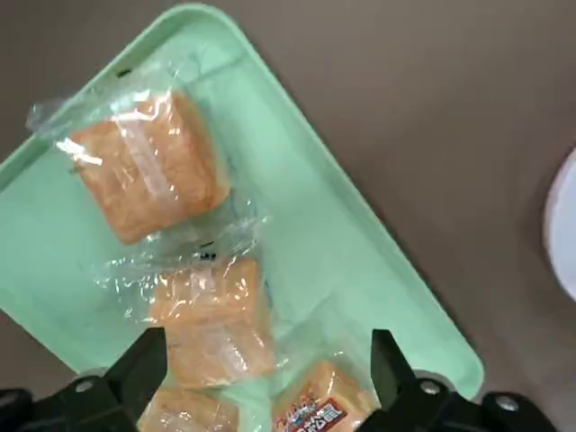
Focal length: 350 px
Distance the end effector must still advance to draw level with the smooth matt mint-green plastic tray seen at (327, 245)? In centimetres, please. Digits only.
11.6
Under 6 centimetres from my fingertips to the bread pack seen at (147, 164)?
no
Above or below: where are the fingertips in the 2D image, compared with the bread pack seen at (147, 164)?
below
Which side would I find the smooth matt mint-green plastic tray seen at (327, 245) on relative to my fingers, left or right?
right
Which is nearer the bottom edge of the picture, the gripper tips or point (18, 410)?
point (18, 410)
